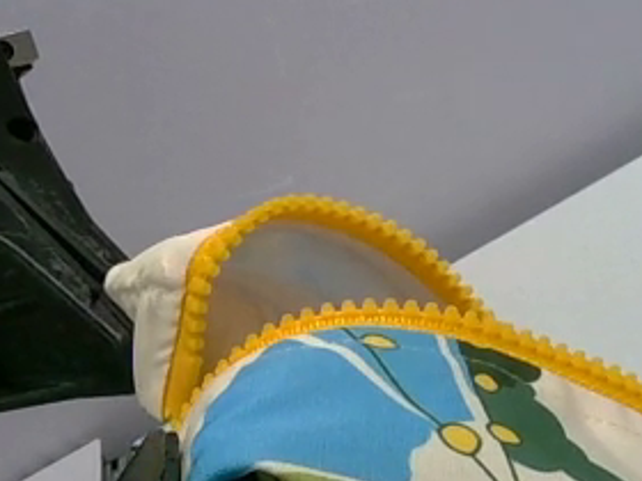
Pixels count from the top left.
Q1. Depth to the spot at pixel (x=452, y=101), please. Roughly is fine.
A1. roughly 828 millimeters

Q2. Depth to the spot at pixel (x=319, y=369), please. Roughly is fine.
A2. roughly 132 millimeters

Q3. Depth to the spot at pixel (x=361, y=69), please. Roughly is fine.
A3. roughly 800 millimeters

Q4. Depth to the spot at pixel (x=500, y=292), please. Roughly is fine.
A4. roughly 745 millimeters

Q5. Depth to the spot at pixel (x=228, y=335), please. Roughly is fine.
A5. roughly 165 millimeters

